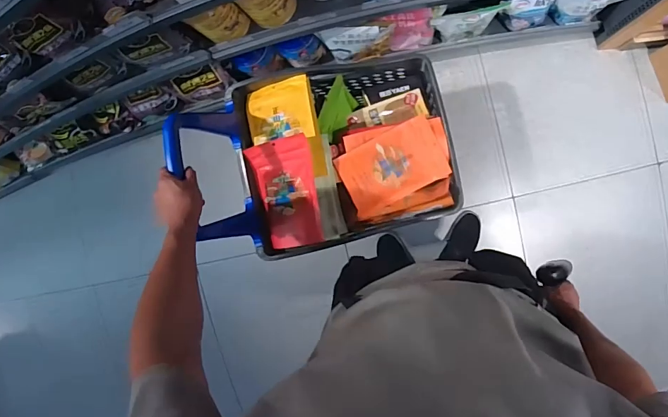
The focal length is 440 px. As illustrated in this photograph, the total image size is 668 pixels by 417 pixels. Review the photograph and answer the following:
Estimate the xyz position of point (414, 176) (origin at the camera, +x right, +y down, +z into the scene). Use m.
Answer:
(0.174, -0.069, 0.929)

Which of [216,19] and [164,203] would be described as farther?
[216,19]

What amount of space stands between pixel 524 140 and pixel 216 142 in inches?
38.59

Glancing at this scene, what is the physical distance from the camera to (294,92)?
88.3cm

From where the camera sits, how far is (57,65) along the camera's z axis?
807 millimetres

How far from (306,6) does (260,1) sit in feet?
0.755

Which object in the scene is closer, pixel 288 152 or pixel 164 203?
pixel 164 203

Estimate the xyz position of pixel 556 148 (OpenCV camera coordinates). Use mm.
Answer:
(736, -201, 1302)

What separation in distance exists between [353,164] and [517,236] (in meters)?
0.745

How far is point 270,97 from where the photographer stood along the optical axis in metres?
0.904

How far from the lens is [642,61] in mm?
1185

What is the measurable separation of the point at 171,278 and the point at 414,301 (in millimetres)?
291

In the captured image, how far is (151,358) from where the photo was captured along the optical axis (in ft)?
1.311

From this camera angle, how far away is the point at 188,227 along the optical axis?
1.992ft

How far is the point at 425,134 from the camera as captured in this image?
0.909 metres

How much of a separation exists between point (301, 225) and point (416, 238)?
2.127 feet

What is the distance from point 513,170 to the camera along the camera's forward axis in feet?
4.411

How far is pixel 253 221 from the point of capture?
865 millimetres

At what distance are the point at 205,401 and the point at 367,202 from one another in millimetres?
629

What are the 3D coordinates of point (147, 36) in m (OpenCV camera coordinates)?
(-0.454, -0.396, 0.902)
